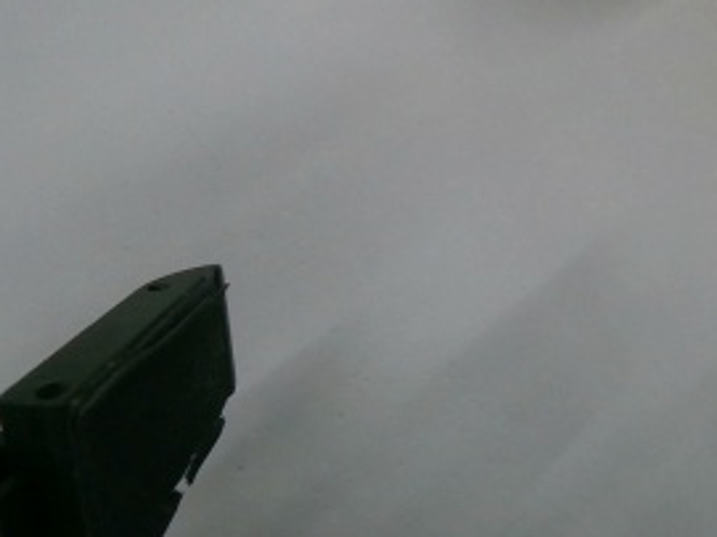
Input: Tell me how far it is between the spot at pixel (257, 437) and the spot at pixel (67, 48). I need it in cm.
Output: 12 cm or so.
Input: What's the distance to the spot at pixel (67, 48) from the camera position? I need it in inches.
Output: I'd say 7 in.
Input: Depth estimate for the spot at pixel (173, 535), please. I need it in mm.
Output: Maybe 111 mm.
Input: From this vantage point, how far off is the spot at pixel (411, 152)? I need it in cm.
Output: Approximately 15 cm.
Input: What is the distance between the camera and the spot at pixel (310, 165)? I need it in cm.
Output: Approximately 15 cm.
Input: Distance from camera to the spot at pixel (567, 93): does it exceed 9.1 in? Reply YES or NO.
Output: NO.
